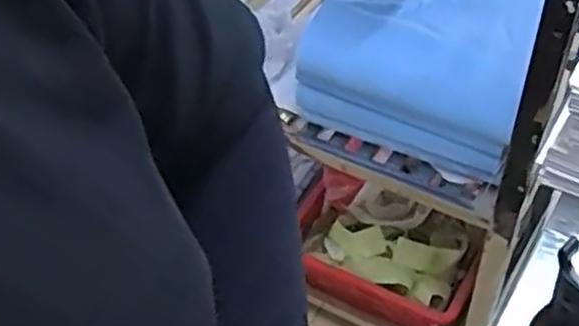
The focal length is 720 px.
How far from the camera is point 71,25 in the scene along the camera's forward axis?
0.840 ft

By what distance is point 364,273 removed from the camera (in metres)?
1.322

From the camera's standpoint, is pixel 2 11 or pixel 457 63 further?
pixel 457 63

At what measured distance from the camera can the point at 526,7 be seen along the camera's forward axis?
1.056 m

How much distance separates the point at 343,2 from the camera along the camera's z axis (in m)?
1.065

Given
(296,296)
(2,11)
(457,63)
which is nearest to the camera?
(2,11)

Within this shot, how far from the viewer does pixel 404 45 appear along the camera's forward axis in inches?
40.29

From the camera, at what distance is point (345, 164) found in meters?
1.133

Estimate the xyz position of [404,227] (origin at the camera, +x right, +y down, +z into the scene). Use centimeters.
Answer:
(22.3, 12.4, 137.1)

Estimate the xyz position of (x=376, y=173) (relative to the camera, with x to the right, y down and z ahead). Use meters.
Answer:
(0.137, 0.016, 1.111)

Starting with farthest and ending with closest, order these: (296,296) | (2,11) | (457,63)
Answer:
(457,63), (296,296), (2,11)

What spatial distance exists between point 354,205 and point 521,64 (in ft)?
1.635

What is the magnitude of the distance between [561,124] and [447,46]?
1.005 feet

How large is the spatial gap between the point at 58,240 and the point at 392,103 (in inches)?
33.19

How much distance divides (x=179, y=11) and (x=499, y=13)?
0.806 metres

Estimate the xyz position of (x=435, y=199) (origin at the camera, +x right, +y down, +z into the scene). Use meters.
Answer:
(0.221, 0.055, 1.066)

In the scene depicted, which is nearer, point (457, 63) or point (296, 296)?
point (296, 296)

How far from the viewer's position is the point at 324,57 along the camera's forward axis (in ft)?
3.542

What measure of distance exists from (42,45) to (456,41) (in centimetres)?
82.3

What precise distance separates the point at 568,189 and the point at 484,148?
9.39 inches

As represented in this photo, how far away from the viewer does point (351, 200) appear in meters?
1.378

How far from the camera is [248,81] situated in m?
0.403
